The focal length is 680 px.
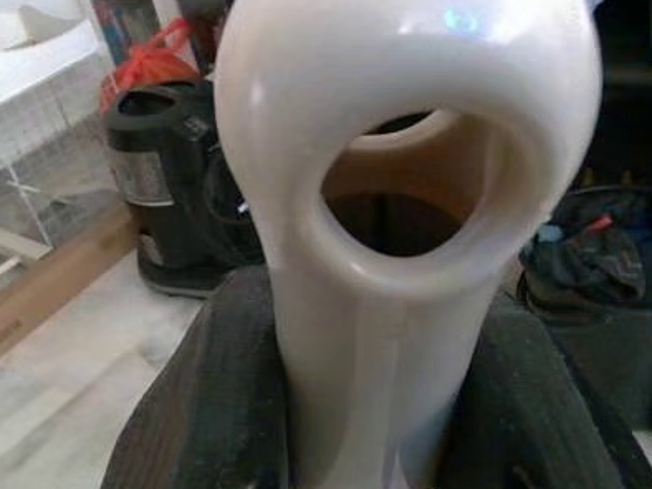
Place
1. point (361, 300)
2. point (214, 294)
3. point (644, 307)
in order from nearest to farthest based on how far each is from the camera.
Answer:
1. point (361, 300)
2. point (214, 294)
3. point (644, 307)

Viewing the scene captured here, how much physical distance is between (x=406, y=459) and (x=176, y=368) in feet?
0.092

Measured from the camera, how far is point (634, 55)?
0.968m

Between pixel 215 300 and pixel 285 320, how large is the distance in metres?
0.017

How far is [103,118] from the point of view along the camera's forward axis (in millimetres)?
1273

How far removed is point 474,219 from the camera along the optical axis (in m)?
0.062

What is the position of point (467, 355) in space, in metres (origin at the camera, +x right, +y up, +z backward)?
(0.014, -0.011, -0.069)

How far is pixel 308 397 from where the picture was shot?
0.235 feet

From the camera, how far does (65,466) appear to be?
108.1 centimetres

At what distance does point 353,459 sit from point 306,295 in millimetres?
24

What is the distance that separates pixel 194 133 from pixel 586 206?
26.40 inches

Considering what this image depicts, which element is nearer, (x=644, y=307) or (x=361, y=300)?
(x=361, y=300)

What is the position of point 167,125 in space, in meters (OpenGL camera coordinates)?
(-0.285, 0.216, -1.205)

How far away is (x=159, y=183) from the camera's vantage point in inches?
49.24

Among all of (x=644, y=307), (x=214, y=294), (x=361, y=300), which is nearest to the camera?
(x=361, y=300)

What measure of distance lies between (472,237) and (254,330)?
1.06 inches

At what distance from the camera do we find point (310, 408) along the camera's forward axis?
73mm

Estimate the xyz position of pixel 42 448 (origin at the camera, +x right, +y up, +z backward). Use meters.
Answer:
(-0.479, -0.344, -1.116)

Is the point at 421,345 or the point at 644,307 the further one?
the point at 644,307

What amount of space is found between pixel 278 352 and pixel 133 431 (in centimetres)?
1.7

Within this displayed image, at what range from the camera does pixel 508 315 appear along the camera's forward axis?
0.259 ft

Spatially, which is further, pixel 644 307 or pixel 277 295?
pixel 644 307

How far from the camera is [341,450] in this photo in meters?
0.075
